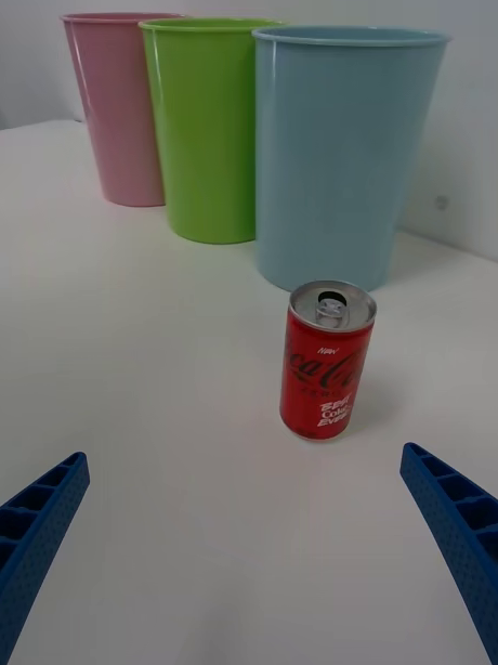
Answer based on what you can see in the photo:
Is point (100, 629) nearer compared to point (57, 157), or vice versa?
point (100, 629)

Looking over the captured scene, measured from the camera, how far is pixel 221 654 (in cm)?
20.1

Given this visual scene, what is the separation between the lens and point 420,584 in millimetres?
228

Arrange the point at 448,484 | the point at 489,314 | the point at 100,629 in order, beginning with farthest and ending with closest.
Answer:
1. the point at 489,314
2. the point at 100,629
3. the point at 448,484

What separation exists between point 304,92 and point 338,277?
168 millimetres

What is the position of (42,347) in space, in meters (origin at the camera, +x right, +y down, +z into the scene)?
(-0.183, 0.013, 0.373)

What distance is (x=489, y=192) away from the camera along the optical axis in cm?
48.0

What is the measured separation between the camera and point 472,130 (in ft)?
1.526

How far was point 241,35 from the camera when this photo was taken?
1.292 ft

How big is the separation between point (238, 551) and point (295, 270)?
0.271 m

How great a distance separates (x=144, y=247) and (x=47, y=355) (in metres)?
0.204

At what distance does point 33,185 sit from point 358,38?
0.524 metres

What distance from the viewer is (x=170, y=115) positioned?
1.481 ft

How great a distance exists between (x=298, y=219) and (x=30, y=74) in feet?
3.404

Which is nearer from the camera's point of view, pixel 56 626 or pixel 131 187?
pixel 56 626

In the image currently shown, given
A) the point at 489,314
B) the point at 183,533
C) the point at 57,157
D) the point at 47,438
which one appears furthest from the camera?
the point at 57,157

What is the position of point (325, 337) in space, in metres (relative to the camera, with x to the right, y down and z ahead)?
(0.043, 0.003, 0.241)

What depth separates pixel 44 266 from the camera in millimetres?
481

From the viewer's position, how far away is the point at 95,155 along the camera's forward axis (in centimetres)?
59.9

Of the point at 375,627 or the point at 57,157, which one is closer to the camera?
the point at 375,627

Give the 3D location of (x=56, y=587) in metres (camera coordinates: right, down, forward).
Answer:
(-0.103, 0.137, 0.222)

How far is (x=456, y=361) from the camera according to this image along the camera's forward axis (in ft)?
1.209

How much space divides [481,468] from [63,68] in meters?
1.116
